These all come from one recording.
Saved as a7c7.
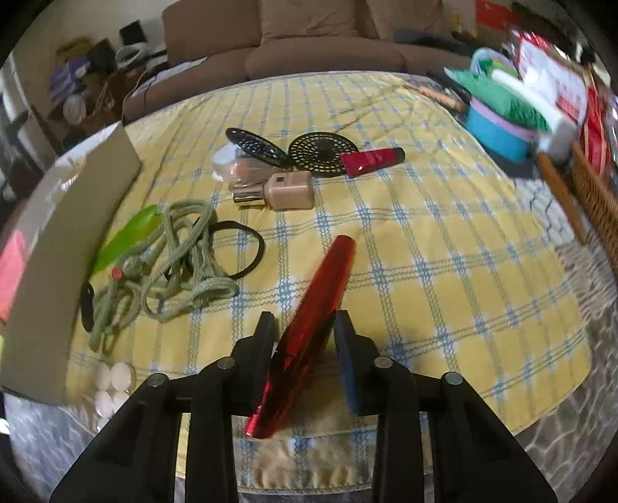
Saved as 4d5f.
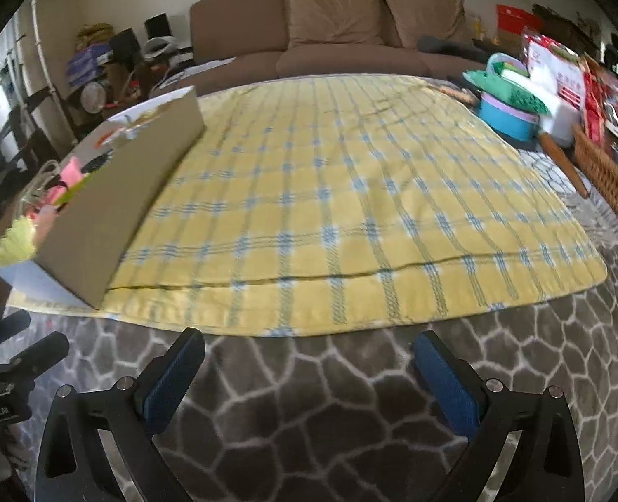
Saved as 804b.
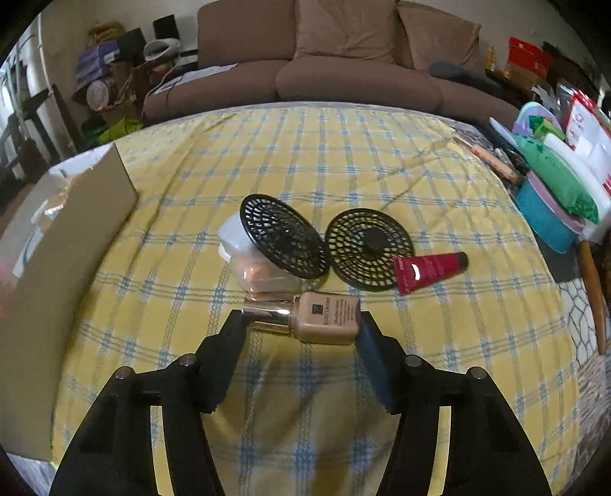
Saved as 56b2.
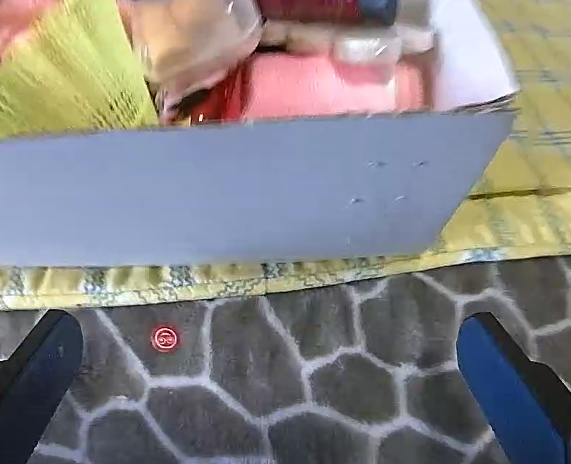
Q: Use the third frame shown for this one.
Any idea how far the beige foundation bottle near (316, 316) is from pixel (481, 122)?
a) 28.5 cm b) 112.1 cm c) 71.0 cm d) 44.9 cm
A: b
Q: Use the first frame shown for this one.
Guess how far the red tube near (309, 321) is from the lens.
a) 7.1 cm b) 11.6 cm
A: b
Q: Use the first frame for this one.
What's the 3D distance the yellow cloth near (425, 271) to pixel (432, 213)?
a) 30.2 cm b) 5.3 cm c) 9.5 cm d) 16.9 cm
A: b
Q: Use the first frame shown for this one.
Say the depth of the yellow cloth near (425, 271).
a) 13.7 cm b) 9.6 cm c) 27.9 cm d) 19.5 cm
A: a
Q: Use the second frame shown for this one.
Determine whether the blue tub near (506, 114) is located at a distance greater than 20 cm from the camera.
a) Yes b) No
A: a
